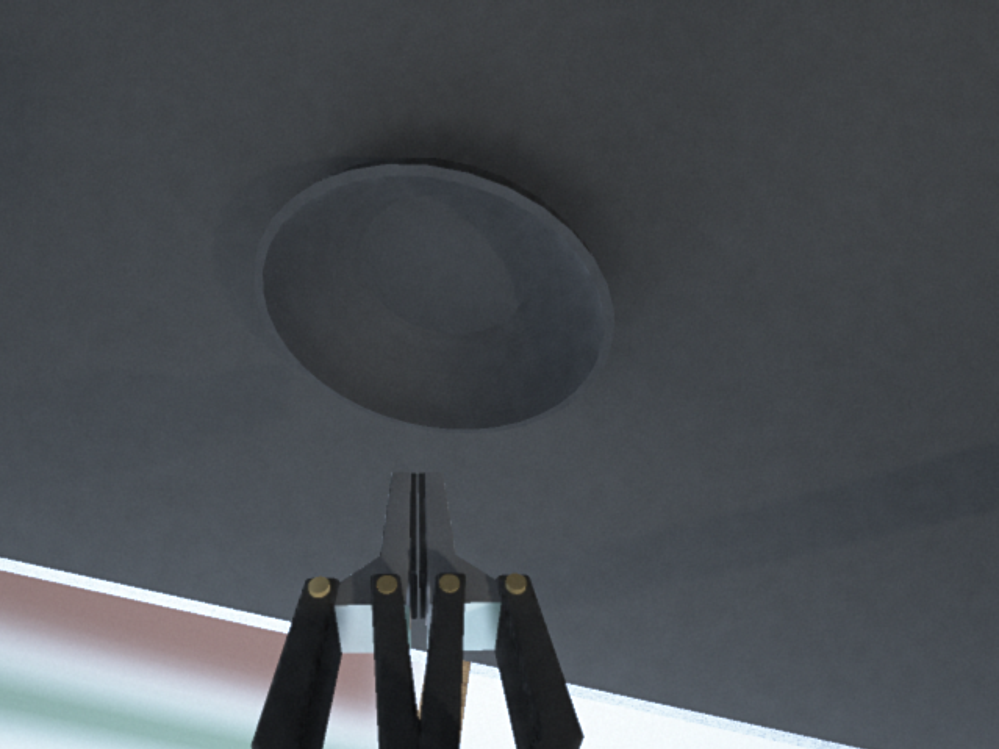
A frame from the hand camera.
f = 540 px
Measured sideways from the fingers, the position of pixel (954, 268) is 17.0 cm right.
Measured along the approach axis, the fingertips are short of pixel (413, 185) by 6.4 cm.
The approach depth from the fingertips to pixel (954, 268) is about 4.3 cm.
